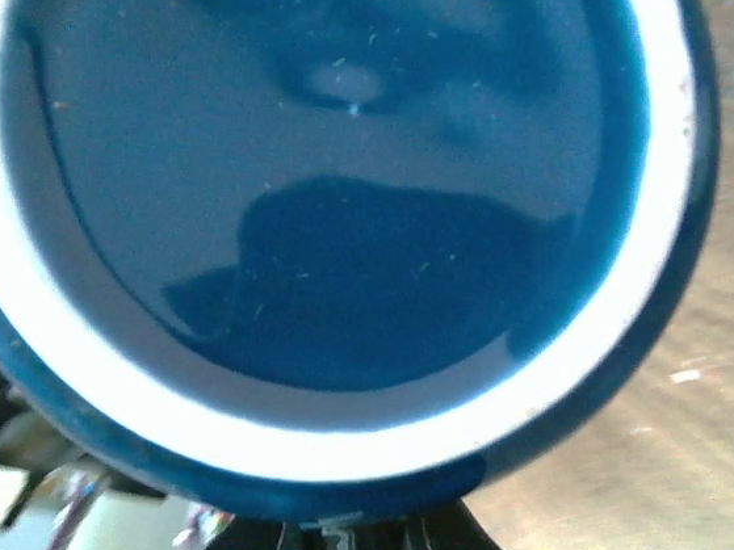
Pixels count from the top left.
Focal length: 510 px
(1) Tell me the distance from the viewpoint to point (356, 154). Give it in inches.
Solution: 2.3 in
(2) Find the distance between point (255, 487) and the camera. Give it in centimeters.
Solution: 4.7 cm
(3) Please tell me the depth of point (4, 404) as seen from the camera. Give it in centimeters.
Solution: 24.3 cm
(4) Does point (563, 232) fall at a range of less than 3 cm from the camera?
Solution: no
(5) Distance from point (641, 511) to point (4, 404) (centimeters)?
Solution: 29.9 cm
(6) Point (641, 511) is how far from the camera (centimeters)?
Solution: 21.8 cm
